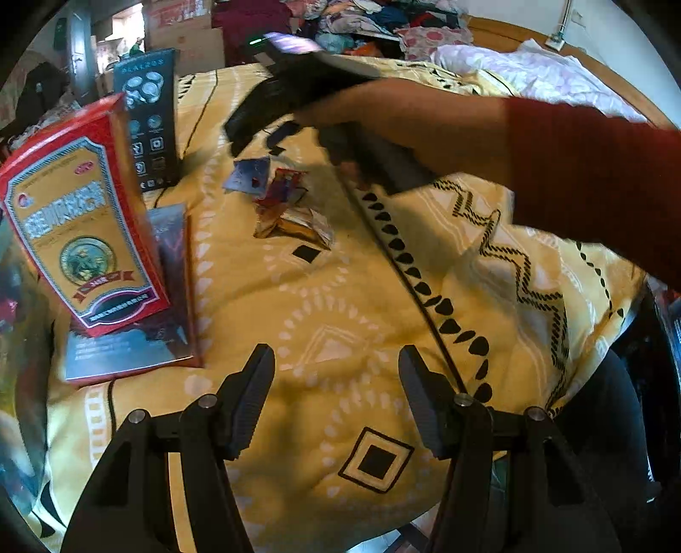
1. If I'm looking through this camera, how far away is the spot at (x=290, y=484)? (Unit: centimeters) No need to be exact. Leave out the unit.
12
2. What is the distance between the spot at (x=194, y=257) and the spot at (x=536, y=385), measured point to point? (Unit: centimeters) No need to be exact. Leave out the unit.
32
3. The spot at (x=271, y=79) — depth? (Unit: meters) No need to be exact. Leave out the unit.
0.17
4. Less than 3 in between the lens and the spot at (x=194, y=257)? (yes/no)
no
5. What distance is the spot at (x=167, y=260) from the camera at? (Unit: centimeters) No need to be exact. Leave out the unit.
19
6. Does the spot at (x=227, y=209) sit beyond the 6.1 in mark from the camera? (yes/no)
yes
